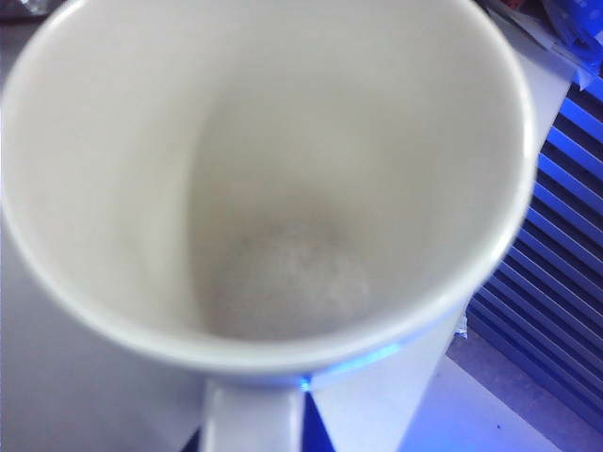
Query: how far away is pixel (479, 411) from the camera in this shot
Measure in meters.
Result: The distance from the camera to pixel (479, 411) is 1.001 meters.
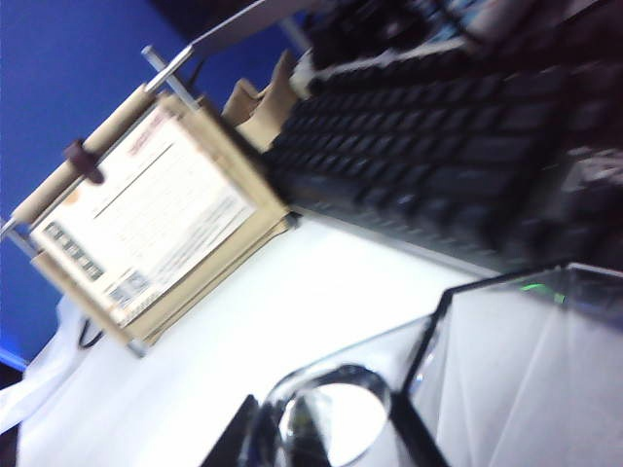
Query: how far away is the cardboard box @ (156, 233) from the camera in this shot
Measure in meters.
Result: The distance from the camera to the cardboard box @ (156, 233) is 0.374 meters.
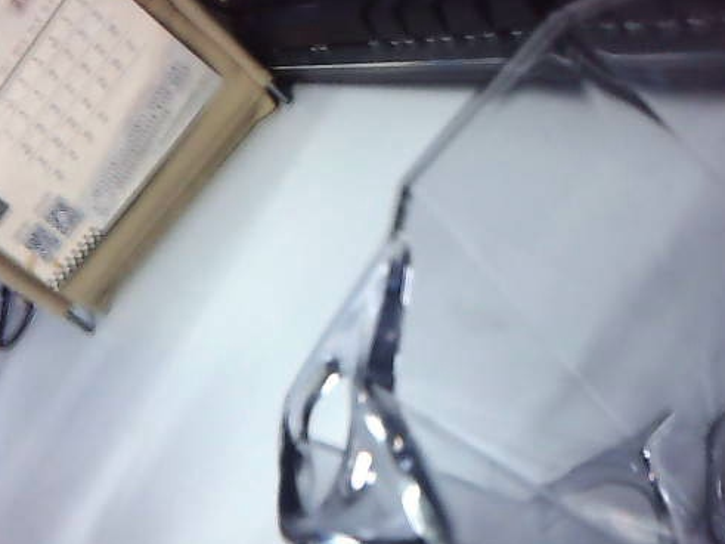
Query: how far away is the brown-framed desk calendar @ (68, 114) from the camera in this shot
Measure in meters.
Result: The distance from the camera to the brown-framed desk calendar @ (68, 114) is 0.380 meters.
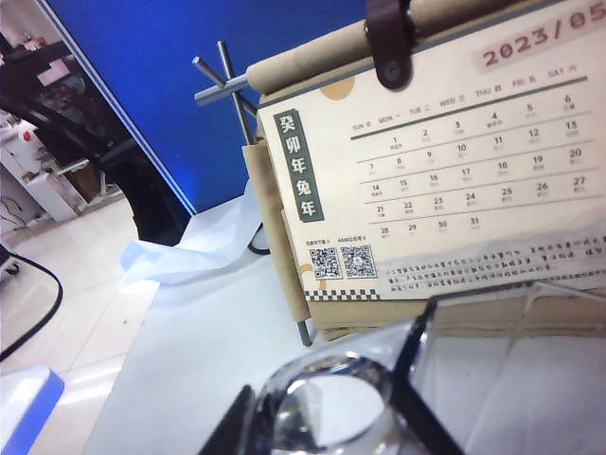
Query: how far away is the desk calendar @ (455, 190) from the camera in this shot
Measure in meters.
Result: The distance from the camera to the desk calendar @ (455, 190) is 0.190 meters.
